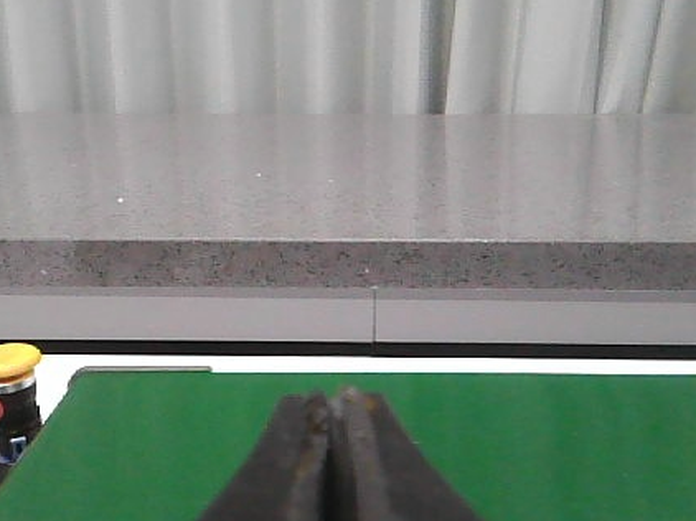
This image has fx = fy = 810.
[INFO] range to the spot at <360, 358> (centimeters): 63.4
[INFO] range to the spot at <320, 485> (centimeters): 10.0
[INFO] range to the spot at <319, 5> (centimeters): 111.2
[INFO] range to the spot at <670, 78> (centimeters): 115.4
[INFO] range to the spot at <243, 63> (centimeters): 116.1
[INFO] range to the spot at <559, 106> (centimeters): 115.7
